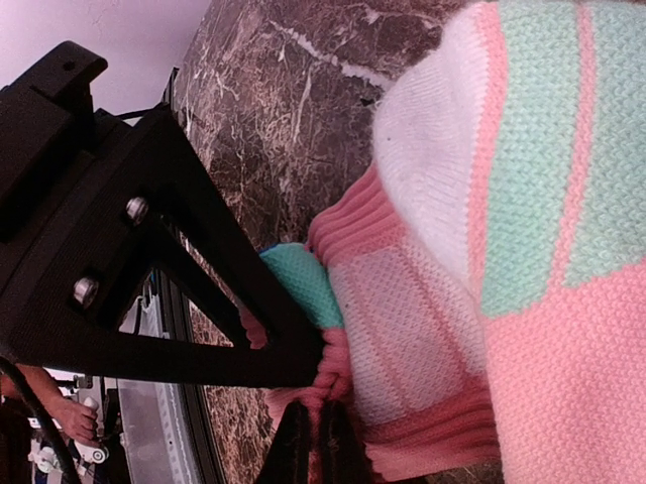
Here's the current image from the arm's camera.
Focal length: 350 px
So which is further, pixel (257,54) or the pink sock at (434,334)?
Pixel (257,54), I'd say.
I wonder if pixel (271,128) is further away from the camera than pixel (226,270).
yep
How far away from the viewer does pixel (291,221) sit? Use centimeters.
Maybe 14.5 centimetres.
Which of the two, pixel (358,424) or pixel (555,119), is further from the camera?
Pixel (358,424) is further away.
